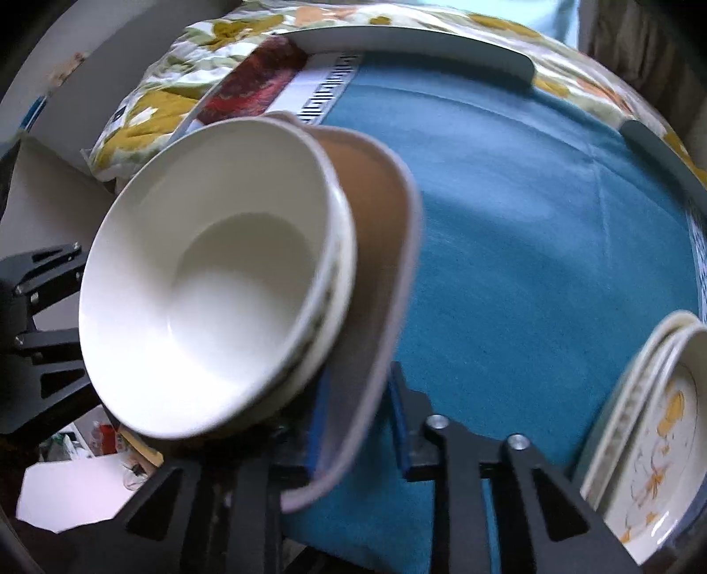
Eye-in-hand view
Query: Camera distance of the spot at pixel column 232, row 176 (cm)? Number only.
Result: 10.1
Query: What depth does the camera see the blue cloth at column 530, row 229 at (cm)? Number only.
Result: 13.3
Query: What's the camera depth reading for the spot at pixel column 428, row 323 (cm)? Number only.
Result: 13.2
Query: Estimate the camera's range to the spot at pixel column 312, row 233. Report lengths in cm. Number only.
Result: 10.7
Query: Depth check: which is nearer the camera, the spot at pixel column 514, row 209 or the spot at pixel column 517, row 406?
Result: spot at pixel column 517, row 406
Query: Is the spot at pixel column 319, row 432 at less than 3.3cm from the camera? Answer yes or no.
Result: No
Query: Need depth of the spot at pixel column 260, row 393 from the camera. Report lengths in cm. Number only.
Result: 6.2
